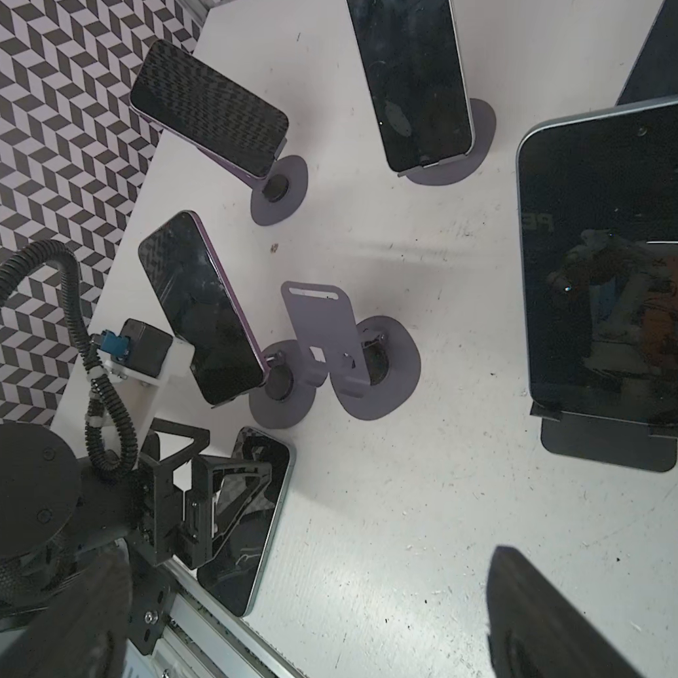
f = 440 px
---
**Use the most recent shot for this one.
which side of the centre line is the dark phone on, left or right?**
left

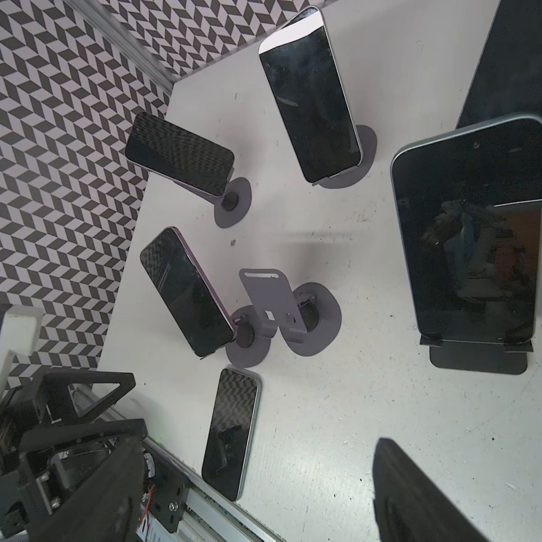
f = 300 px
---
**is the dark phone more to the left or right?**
left

